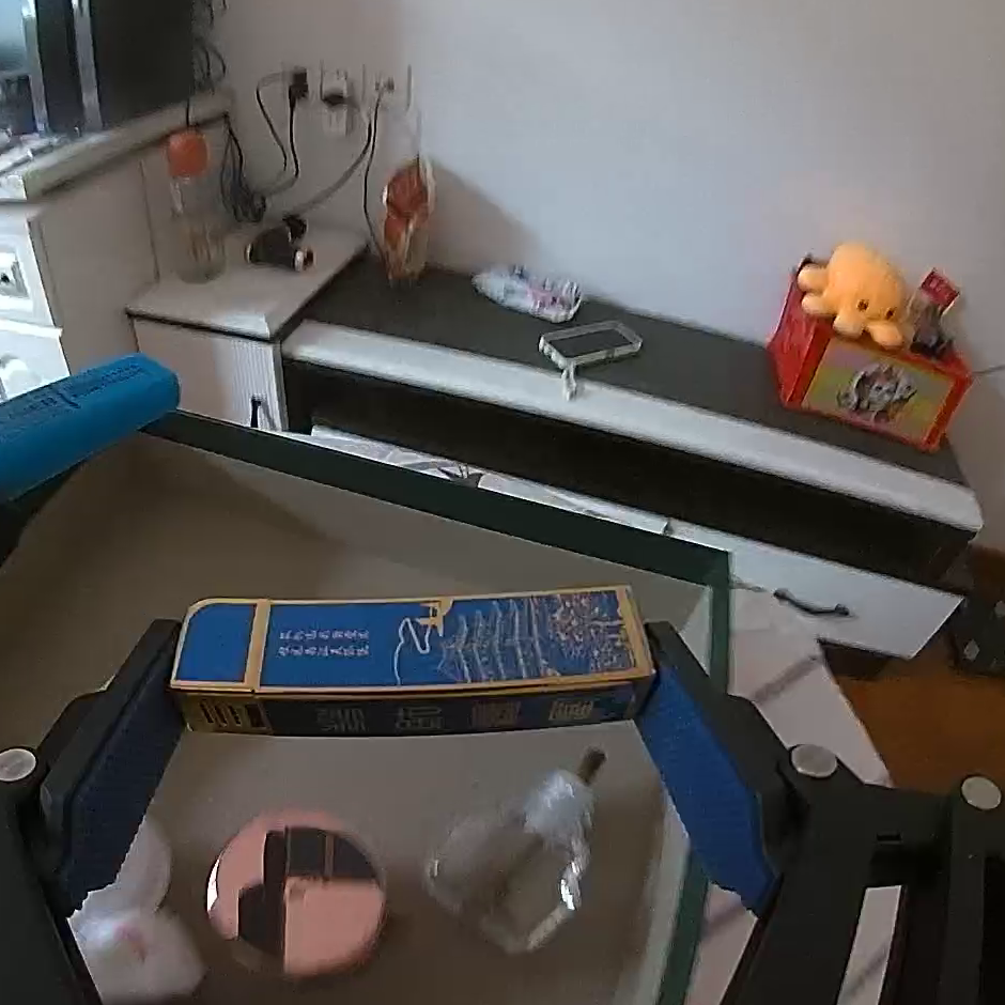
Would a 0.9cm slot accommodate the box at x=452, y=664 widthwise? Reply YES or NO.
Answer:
NO
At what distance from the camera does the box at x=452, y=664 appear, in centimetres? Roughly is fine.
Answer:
10cm, roughly.
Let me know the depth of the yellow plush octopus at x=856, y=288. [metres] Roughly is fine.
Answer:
About 0.79m.
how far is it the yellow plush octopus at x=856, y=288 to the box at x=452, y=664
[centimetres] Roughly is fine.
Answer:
It's about 100cm.
